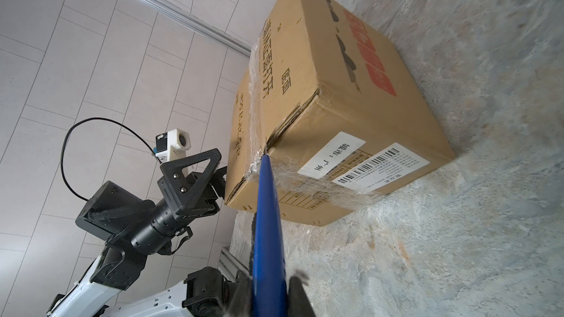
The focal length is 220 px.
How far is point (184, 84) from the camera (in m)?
0.824
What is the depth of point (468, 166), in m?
0.220
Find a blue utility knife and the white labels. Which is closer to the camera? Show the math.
Blue utility knife: at (266, 211), depth ~ 10.9 cm
White labels: at (364, 167), depth ~ 23.3 cm
Compare the depths: 10.9 < 23.3
Closer: blue utility knife
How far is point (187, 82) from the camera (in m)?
0.827
